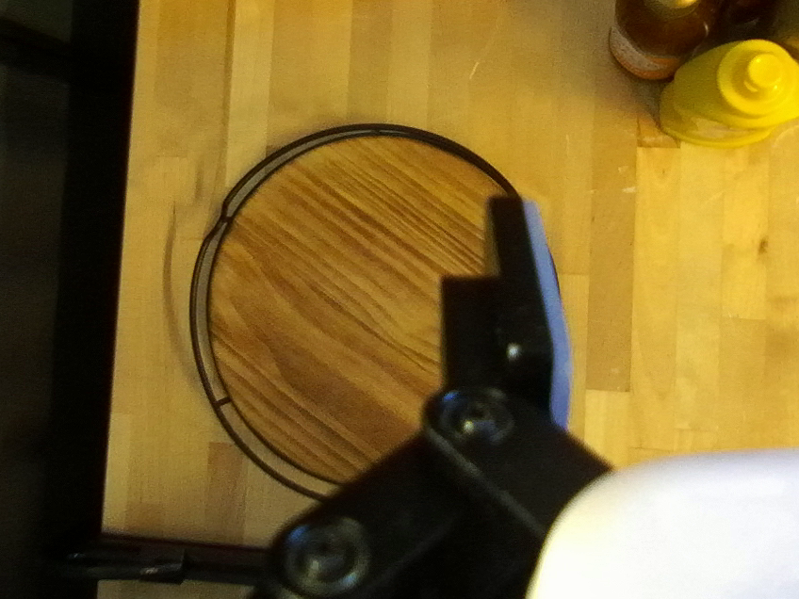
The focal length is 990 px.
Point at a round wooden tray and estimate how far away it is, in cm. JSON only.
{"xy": [351, 222], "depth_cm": 65.4}
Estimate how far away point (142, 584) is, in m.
0.676
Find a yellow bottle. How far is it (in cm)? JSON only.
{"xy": [735, 91], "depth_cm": 51.7}
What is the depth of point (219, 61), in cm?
70.3
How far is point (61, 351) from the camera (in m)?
0.908
